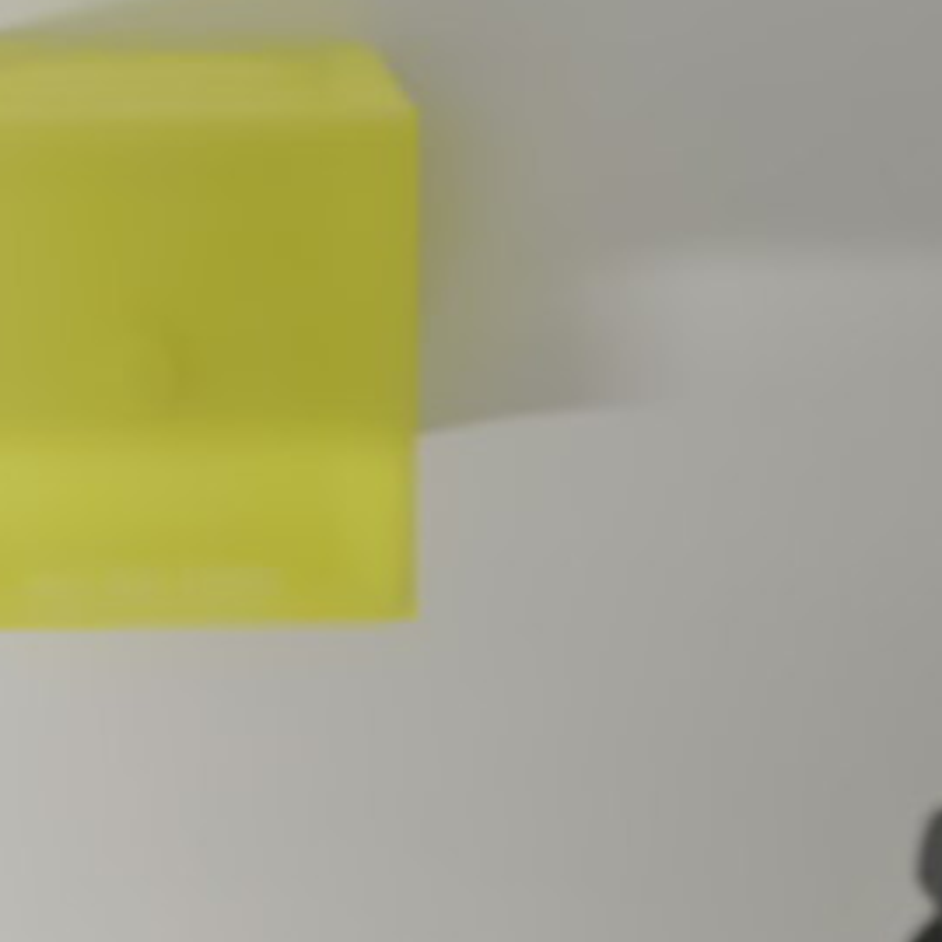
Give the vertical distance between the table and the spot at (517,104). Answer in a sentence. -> Its height is 0.0 cm.
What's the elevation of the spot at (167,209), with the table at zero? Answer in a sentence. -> Its height is 5.2 cm.
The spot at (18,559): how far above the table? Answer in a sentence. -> Its height is 5.2 cm.
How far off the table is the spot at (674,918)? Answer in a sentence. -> It's 0.0 cm up.
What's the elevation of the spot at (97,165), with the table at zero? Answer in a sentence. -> It's 5.3 cm up.
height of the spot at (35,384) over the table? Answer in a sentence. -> It's 5.2 cm up.
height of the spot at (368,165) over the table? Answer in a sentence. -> Its height is 5.3 cm.
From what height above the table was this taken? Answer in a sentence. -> It's 22.2 cm up.
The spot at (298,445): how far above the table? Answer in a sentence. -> It's 5.1 cm up.
